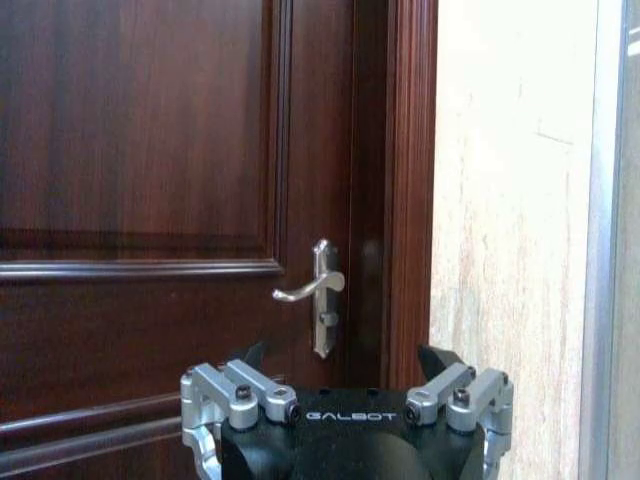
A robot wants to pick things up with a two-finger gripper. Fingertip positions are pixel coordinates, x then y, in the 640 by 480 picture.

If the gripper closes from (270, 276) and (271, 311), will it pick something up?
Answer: No

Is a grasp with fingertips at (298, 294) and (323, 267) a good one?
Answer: No

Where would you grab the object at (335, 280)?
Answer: [[302, 270], [304, 300]]

